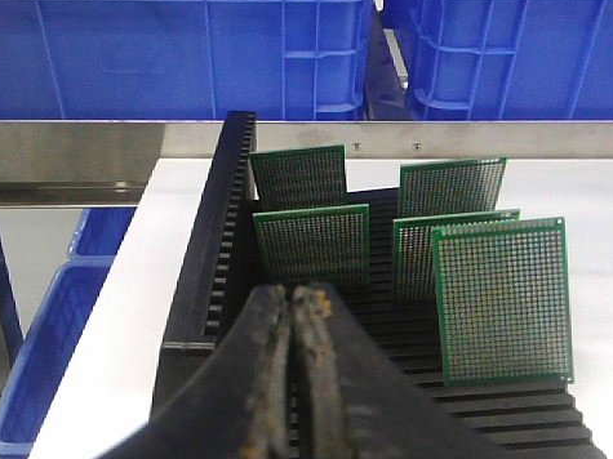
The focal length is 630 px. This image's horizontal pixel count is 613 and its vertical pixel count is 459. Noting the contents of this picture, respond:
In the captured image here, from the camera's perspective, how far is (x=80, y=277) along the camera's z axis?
1.000m

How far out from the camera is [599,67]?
56.5 cm

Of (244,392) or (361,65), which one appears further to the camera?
(361,65)

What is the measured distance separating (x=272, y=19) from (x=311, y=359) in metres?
0.466

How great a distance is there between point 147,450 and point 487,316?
26.1 centimetres

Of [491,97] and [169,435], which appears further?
[491,97]

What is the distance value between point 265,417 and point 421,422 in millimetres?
18

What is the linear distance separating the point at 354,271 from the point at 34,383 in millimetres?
667

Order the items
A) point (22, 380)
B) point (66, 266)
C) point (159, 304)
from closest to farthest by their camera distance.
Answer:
point (159, 304)
point (22, 380)
point (66, 266)

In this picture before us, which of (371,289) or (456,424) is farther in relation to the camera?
(371,289)

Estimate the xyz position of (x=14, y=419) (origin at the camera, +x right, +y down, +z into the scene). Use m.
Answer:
(-0.369, 0.239, 0.817)

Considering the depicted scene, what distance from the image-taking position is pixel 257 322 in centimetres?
10.9

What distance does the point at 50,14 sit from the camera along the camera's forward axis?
51.2 cm

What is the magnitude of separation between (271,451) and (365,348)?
2.2cm

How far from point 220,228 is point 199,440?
9.52 inches

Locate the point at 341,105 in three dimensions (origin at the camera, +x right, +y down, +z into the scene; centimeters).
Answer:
(3.3, -11.6, 58.3)

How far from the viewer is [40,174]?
599 mm

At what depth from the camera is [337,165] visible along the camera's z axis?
1.320ft

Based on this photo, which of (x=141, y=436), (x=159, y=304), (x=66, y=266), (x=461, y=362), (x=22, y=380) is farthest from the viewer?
(x=66, y=266)

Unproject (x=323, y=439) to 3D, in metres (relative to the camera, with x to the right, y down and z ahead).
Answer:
(0.002, 0.028, 0.087)

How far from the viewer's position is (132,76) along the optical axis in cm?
55.3

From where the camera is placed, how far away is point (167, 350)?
0.239 meters

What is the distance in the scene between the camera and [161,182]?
0.550 meters
